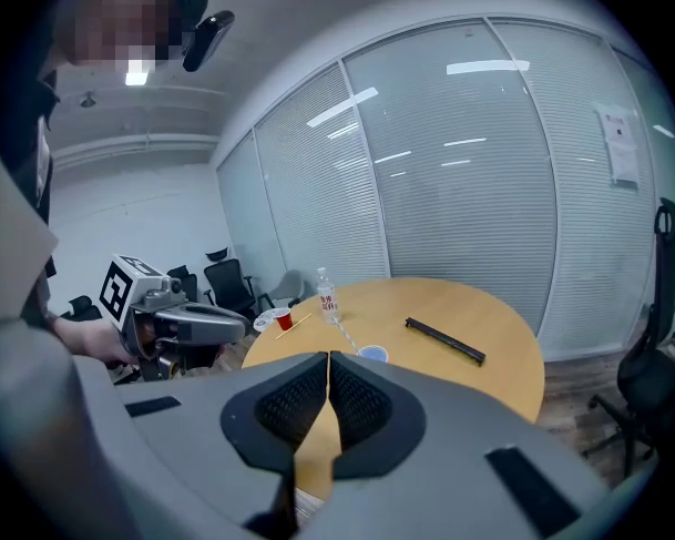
(1) From this vantage point, how far off is point (179, 254)?
Solution: approximately 176 centimetres
(2) Estimate how far from the lens point (255, 334) is.
Solution: approximately 197 centimetres
(3) Estimate the distance between the camera and point (262, 261).
Solution: approximately 195 centimetres
(4) Which sits in front relative to the camera, point (473, 338) or point (216, 176)?
Solution: point (473, 338)
(5) In this image, is point (253, 291) over 300 centimetres away from the camera? (yes/no)
Solution: no
